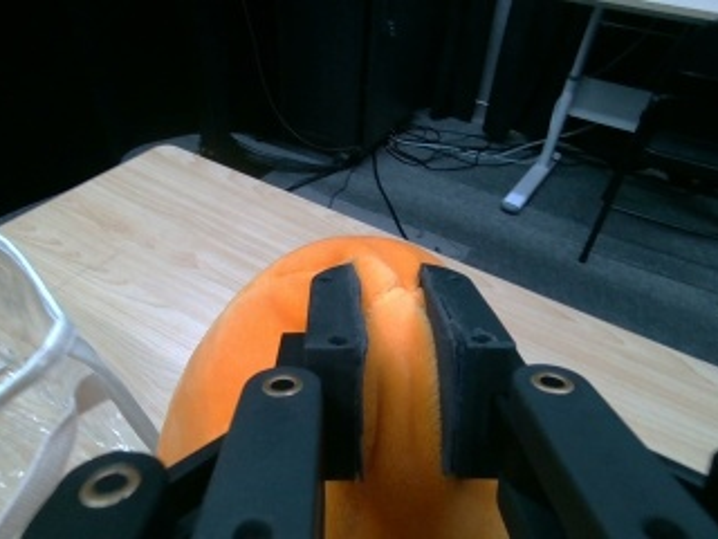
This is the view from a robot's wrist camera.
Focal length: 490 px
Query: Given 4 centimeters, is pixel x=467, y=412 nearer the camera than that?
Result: nope
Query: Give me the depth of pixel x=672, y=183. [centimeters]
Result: 197.0 centimeters
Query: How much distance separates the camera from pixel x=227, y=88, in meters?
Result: 1.700 meters
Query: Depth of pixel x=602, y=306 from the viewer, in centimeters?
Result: 146.9 centimeters
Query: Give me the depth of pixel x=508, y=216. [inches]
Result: 69.8 inches
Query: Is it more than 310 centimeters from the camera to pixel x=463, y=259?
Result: nope
